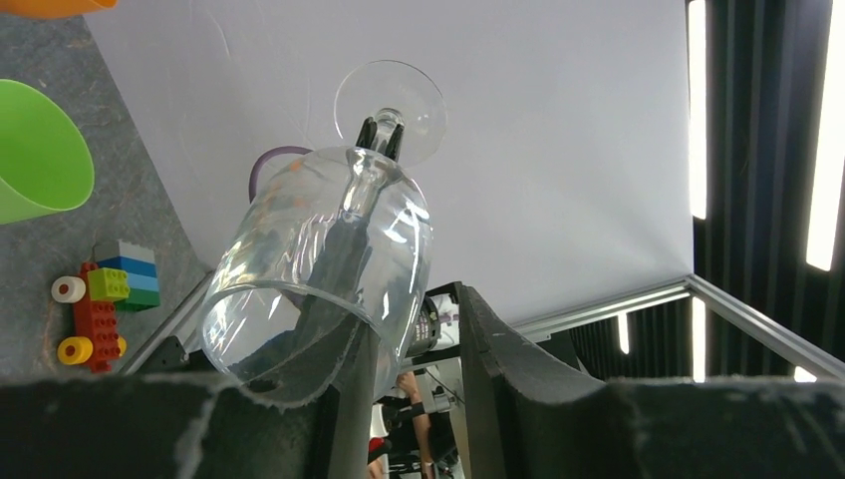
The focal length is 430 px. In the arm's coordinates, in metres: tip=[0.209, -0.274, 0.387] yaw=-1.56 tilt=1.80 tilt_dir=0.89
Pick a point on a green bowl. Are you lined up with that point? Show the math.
Green bowl: at (45, 155)
Spot straight below the gripper: (414, 297)
Error right in the picture ~ -0.156 m
Error up in the picture ~ 0.150 m
Picture right, in the arm's axes = (cos(yaw), sin(yaw)) = (cos(-1.56), sin(-1.56)) = (0.011, -1.000)
Picture up, in the arm's axes = (-sin(yaw), cos(yaw)) = (1.000, 0.011)
Move = error right * picture right + error up * picture up = -0.156 * (0.011, -1.000) + 0.150 * (1.000, 0.011) = (0.148, 0.158) m
Goal = tip + move = (0.209, -0.274) + (0.148, 0.158) = (0.357, -0.116) m
Distance to move = sqrt(0.148**2 + 0.158**2) = 0.216 m
Lined up (within 0.02 m)? 0.216 >= 0.02, so no
